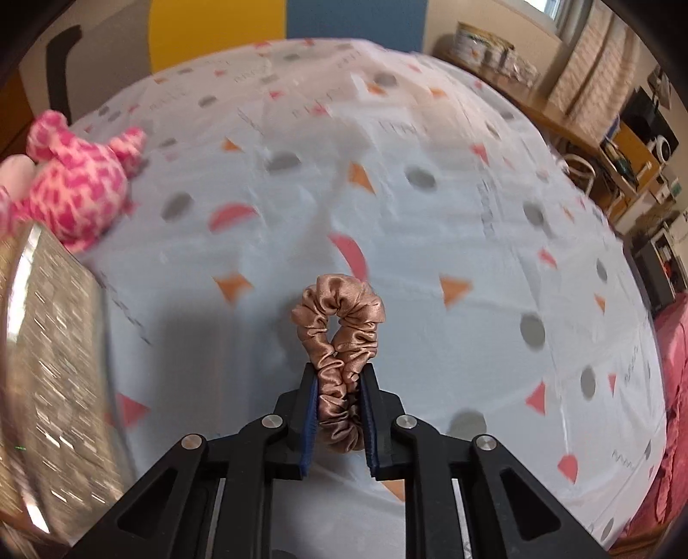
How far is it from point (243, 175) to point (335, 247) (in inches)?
4.50

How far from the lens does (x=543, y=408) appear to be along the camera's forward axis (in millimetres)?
146

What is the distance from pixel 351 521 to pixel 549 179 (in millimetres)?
471

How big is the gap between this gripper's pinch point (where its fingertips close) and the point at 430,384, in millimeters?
63

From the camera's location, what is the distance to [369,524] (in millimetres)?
112

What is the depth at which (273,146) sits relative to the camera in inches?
8.87

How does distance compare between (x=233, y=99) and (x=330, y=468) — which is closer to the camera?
(x=330, y=468)

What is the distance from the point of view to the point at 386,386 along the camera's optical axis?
0.492ft

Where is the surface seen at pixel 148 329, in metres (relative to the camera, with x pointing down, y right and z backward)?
(0.020, -0.130, -0.147)

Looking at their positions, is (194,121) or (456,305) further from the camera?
(194,121)

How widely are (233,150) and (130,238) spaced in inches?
5.32

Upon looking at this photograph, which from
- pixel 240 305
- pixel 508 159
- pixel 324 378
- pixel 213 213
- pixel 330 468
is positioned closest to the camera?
pixel 324 378

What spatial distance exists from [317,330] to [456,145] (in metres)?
0.255

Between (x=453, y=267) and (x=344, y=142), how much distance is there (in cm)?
14.6

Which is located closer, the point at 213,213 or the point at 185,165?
the point at 213,213

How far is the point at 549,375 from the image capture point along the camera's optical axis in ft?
0.515

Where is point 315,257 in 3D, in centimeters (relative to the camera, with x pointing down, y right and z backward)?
(-2.9, -1.5, -17.7)

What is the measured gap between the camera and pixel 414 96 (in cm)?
24.6

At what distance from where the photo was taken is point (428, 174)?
22.6 centimetres

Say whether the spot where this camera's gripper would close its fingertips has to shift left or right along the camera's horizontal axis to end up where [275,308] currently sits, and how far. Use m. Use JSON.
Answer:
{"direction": "left", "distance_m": 0.040}

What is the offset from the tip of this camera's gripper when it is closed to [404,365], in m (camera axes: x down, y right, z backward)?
(0.003, 0.040, -0.027)

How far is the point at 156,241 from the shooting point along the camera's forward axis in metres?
0.173

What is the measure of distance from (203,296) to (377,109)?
25.8 centimetres

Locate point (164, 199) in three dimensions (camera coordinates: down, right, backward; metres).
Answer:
(-0.093, -0.160, -0.192)

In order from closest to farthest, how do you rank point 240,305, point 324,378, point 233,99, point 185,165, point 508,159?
1. point 324,378
2. point 240,305
3. point 185,165
4. point 508,159
5. point 233,99

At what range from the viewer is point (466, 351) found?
0.532 ft

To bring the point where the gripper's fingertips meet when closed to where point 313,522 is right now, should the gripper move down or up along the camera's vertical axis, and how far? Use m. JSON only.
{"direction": "down", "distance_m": 0.090}
